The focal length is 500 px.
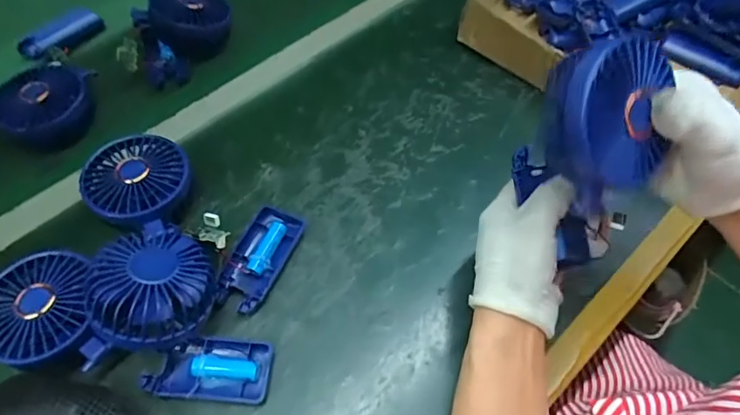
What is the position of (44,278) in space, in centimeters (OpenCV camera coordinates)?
(-25.3, 5.5, 38.5)

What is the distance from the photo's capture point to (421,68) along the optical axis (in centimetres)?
54.5

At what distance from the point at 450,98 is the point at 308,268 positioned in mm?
243

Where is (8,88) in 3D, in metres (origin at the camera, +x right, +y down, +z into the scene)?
(-0.364, -0.120, 0.499)

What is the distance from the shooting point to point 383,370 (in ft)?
1.275

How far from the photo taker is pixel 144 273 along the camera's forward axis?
0.345 metres

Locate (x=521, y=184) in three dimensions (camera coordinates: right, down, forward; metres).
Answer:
(0.108, -0.017, 0.354)

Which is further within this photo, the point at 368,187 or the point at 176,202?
the point at 368,187

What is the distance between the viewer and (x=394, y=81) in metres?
0.533

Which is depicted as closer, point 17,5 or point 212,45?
point 212,45

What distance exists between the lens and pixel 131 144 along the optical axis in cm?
44.8

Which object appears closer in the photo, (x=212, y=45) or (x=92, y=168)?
(x=92, y=168)

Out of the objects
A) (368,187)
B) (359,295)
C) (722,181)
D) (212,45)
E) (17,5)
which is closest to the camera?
(722,181)

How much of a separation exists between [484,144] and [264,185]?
22.3cm

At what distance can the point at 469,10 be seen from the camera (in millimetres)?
549

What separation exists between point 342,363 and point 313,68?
0.301 meters

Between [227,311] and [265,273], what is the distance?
43 millimetres

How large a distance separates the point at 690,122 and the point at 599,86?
0.199 ft

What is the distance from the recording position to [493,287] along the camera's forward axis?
0.324 m

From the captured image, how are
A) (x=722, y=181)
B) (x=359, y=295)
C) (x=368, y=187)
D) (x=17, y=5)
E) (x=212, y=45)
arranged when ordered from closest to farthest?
(x=722, y=181) → (x=359, y=295) → (x=368, y=187) → (x=212, y=45) → (x=17, y=5)

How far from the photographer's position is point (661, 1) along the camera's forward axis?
577mm

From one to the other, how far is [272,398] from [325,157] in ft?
0.760

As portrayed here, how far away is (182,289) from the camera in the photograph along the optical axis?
1.152 feet
